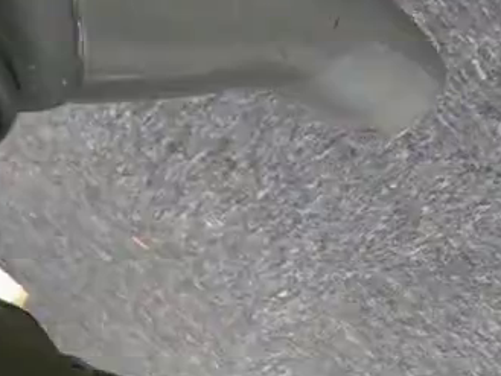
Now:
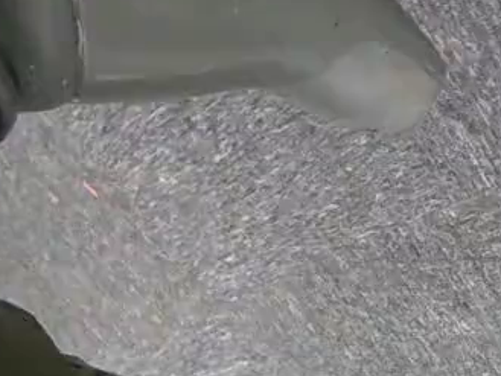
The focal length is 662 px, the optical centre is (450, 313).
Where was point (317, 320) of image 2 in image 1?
[376, 345]
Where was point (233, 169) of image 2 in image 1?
[278, 203]
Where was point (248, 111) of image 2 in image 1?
[287, 142]
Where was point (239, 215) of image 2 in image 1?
[288, 248]
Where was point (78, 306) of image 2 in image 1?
[139, 362]
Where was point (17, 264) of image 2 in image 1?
[79, 327]
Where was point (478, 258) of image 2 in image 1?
out of view
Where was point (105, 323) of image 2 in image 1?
out of view
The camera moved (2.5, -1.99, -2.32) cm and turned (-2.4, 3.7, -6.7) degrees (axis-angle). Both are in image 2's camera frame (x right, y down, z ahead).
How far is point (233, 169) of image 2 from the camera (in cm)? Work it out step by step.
Match in image 1: (278, 203)
Lens distortion: small
Without the rotation = (278, 203) rotated by (2.4, -3.7, 6.7) degrees = (246, 150)
Shift in y = 150 − 169 = -19 px
Pixels from centre = 150 − 313 = -163 px
Depth = (focal length × move down − pixels from centre × move ahead) ÷ shift = (662 × (-1.99) − (-163) × (-2.32)) ÷ (-19) = (-1317.38 − 378.16) ÷ (-19) = -1695.54 ÷ (-19) = 89.2 cm
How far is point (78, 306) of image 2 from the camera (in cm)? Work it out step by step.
Match in image 1: (139, 362)
Lens distortion: small
Without the rotation = (139, 362) rotated by (2.4, -3.7, 6.7) degrees = (83, 295)
Shift in y = 295 − 306 = -11 px
Pixels from centre = 295 − 313 = -18 px
Depth = (focal length × move down − pixels from centre × move ahead) ÷ shift = (662 × (-1.99) − (-18) × (-2.32)) ÷ (-11) = (-1317.38 − 41.76) ÷ (-11) = -1359.14 ÷ (-11) = 123.6 cm
